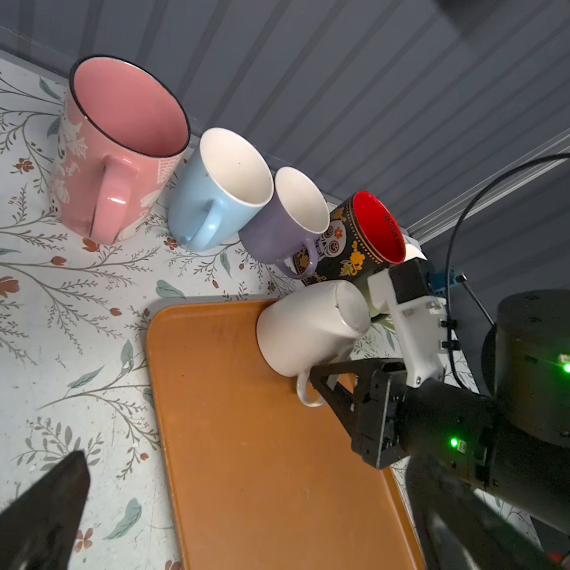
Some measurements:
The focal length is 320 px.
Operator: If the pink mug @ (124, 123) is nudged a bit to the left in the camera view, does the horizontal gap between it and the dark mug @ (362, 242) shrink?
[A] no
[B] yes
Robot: A
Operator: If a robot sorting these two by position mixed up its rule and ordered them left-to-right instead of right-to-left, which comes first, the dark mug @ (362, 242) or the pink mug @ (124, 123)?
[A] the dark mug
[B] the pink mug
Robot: B
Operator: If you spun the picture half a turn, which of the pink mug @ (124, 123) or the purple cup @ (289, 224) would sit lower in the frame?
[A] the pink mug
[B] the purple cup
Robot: A
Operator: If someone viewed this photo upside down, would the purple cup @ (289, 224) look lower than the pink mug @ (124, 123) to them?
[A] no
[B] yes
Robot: A
